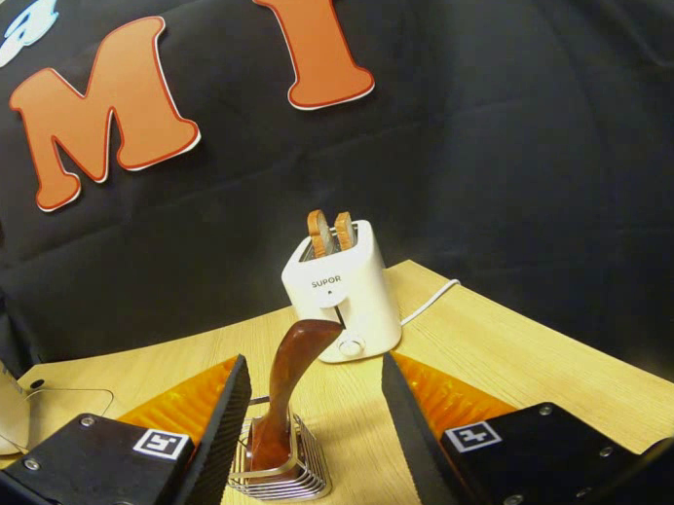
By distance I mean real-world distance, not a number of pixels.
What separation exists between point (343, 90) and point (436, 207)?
0.376 metres

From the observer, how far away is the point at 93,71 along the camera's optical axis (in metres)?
0.362

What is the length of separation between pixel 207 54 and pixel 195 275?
20.15 inches

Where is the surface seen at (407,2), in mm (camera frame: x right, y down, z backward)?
(187, -638, -482)

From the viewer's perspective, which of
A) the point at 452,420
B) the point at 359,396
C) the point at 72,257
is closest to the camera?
the point at 452,420

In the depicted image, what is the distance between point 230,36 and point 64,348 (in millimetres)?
956

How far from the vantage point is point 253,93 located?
19.50 inches

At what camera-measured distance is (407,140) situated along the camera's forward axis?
624mm

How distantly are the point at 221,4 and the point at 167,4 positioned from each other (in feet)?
0.385

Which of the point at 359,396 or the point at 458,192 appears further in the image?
the point at 458,192

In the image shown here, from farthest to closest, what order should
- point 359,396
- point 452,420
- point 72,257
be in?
point 72,257 > point 359,396 > point 452,420

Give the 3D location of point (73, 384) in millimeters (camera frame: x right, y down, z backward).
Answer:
(-604, 389, -478)

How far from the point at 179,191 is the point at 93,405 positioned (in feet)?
1.803

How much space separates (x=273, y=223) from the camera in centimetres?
61.2

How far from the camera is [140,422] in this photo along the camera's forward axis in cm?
7.5

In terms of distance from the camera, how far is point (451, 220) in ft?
2.312

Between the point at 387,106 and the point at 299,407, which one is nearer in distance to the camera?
the point at 299,407

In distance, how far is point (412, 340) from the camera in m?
0.479

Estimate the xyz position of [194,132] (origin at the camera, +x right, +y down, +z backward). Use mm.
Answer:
(-261, -247, -492)

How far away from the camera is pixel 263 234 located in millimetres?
614

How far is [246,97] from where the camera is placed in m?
0.495

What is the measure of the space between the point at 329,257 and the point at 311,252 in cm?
11.5

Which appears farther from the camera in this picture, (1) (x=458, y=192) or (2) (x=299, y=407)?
(1) (x=458, y=192)
